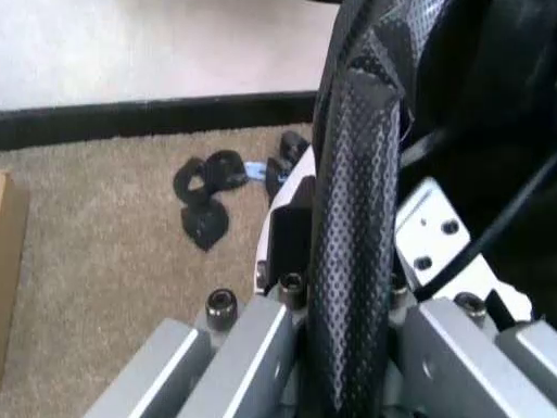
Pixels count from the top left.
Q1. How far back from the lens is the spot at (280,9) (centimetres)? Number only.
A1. 47.1

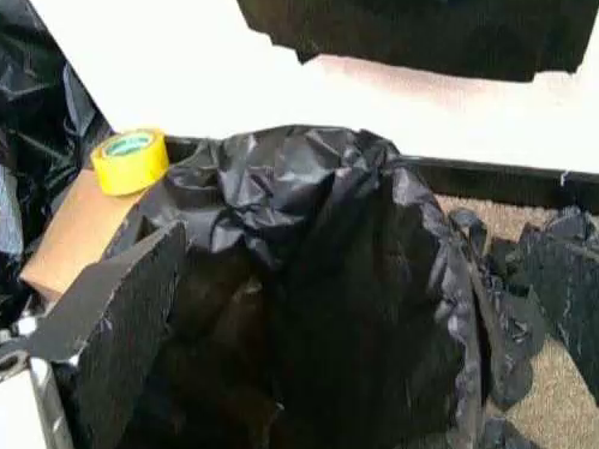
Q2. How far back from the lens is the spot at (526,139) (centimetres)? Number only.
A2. 46.0

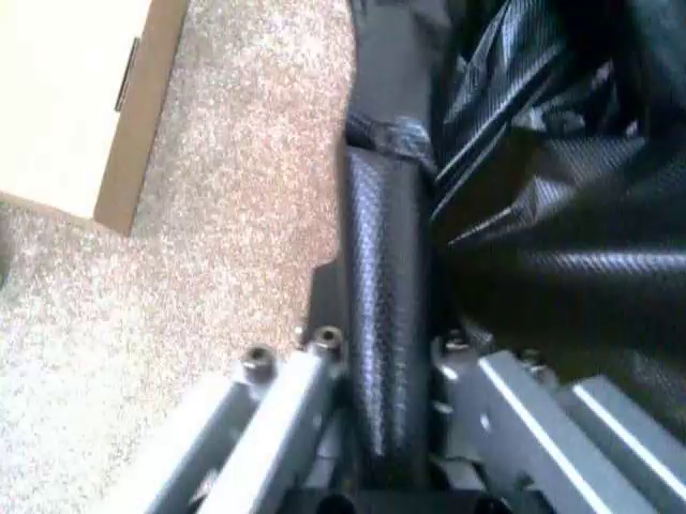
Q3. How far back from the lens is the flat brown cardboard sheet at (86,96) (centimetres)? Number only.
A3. 26.4

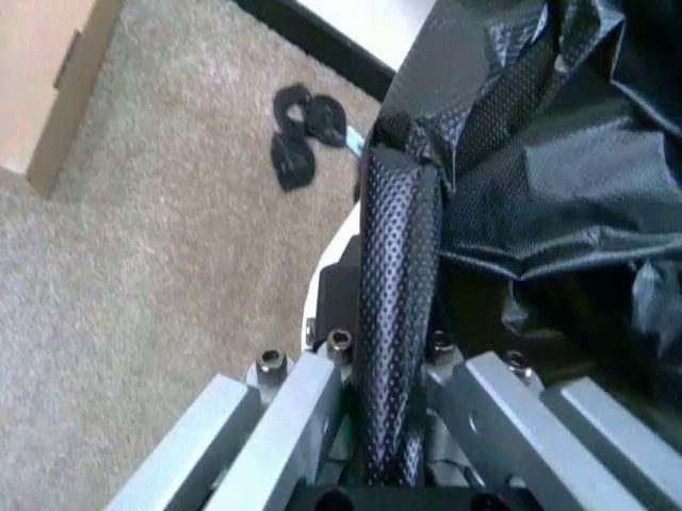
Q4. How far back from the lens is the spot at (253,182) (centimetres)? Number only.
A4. 43.4

